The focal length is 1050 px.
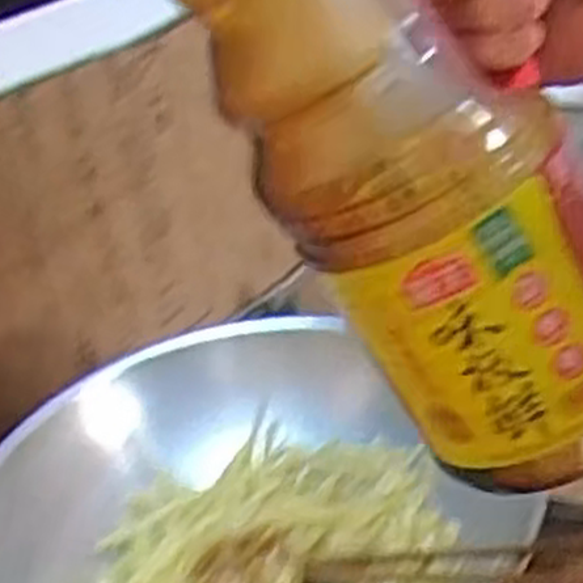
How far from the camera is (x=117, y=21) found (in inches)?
30.62

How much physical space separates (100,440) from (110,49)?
1.005 ft

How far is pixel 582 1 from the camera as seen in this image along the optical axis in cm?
35.7

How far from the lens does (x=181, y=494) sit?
699 mm

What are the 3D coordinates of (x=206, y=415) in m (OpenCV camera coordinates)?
(-0.056, 0.083, 0.712)

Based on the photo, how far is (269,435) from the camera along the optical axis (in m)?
0.720

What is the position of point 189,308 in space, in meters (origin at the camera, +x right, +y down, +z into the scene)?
(-0.094, 0.015, 0.998)

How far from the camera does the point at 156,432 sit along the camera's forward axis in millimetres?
703

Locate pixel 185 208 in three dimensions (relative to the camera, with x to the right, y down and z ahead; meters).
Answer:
(-0.095, -0.076, 0.968)

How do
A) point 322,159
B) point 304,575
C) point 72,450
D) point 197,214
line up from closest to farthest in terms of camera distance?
1. point 322,159
2. point 304,575
3. point 72,450
4. point 197,214

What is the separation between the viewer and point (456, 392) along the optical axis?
0.383m

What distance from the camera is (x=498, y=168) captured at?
346mm

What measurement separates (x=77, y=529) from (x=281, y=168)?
0.397 metres

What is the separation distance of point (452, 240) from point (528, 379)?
62 mm

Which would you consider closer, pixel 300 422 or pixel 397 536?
pixel 397 536

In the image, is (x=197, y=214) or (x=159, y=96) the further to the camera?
(x=197, y=214)

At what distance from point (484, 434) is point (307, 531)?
0.279 m

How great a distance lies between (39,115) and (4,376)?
7.86 inches

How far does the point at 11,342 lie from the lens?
0.830 meters

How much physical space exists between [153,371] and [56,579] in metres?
0.141

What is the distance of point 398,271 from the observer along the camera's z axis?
1.159ft

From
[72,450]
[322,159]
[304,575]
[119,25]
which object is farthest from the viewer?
[119,25]

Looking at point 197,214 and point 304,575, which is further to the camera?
point 197,214
